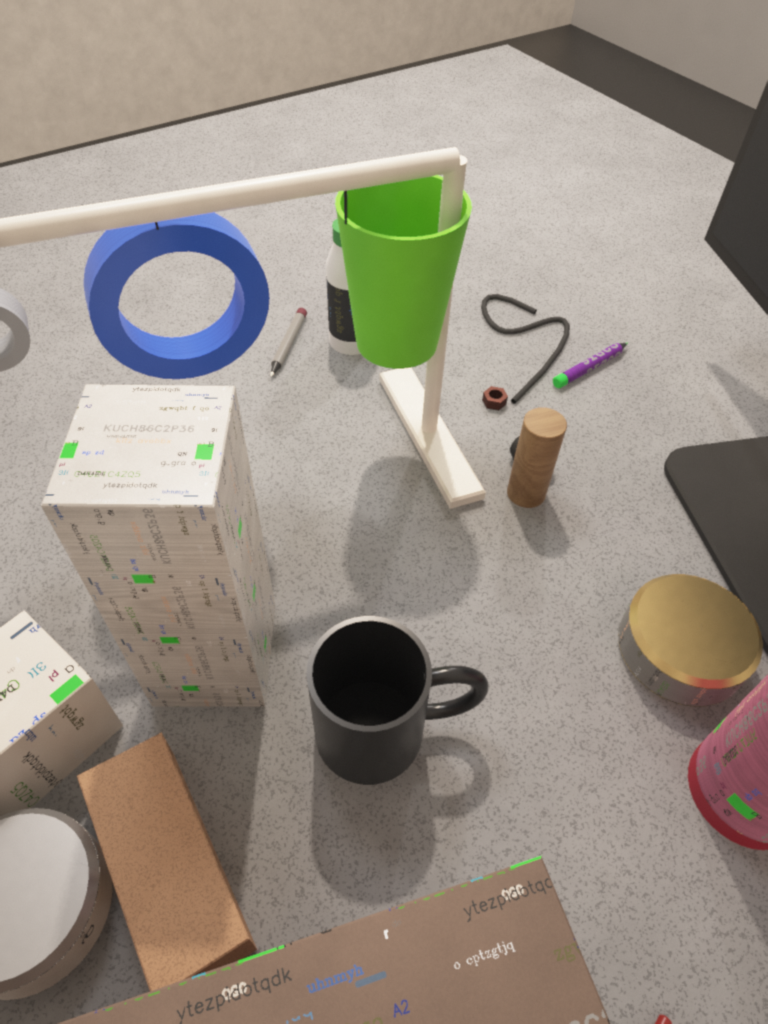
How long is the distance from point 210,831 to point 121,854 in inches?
2.18

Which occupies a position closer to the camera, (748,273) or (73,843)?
(73,843)

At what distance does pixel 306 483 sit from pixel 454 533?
0.415 feet

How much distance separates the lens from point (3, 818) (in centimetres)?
38.8

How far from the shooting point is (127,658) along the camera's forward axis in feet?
1.353

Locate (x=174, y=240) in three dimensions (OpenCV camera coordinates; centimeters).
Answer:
(-11.9, -15.4, 41.1)

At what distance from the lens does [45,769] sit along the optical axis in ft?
1.360

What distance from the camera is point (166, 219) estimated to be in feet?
1.297

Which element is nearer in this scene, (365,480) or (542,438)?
(542,438)

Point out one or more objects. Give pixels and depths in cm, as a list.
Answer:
- box [169,539]: 32.4 cm
- nut [495,394]: 65.0 cm

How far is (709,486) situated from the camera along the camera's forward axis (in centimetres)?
57.9

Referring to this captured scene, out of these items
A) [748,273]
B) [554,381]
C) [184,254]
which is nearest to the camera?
[748,273]

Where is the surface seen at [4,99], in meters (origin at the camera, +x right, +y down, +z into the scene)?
(-1.289, -1.401, 2.461)

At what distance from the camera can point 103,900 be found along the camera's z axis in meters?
0.379

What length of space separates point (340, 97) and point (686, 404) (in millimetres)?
715

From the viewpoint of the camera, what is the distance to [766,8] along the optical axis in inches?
110.43

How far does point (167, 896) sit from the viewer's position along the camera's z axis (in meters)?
0.366

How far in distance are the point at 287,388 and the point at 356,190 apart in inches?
8.52
